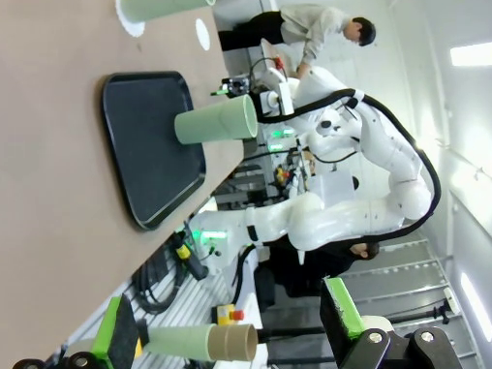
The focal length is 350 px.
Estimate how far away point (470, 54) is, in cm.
244.9
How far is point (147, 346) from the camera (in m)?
0.742
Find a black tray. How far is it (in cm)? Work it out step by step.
Pixel: (161, 171)
Edges: (138, 72), (171, 212)
Span in pixels = √((171 - 138)² + (212 - 72)²) = 144 px
True span ≈ 26.2 cm
Depth = focal length · true span / span in pixels = 350 · 26.2 / 144 = 63.7 cm
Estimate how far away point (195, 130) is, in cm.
71.6
